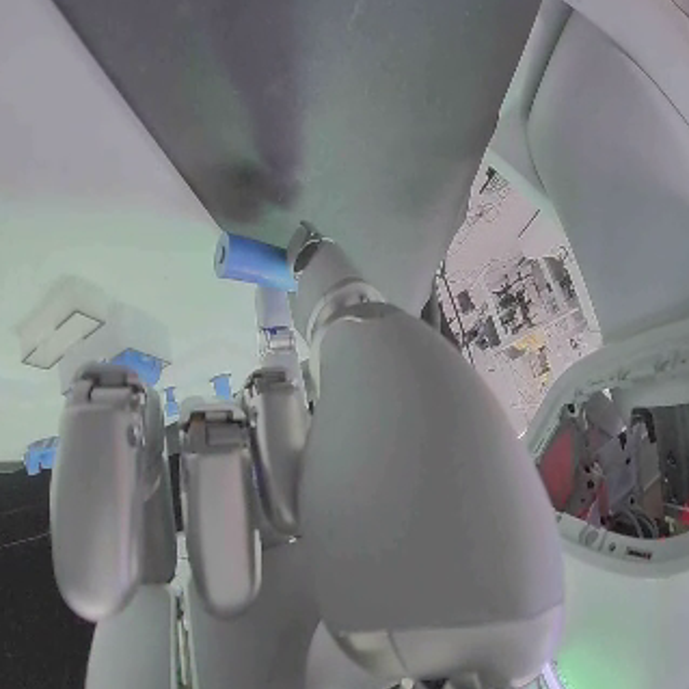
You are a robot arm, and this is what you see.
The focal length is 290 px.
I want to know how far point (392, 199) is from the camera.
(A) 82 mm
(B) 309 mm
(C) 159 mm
(C) 159 mm
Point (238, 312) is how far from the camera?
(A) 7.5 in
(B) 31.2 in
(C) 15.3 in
(A) 7.5 in
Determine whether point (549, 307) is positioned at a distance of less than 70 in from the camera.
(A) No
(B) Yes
(A) No
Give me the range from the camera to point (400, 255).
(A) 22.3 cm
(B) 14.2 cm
(A) 22.3 cm
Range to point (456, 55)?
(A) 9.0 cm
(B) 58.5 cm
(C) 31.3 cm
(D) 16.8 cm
(A) 9.0 cm
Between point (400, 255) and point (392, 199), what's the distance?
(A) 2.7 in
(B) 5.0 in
(A) 2.7 in
